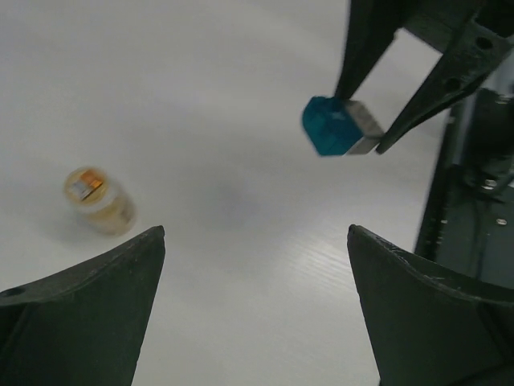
The amber vial is roughly 4.4cm across.
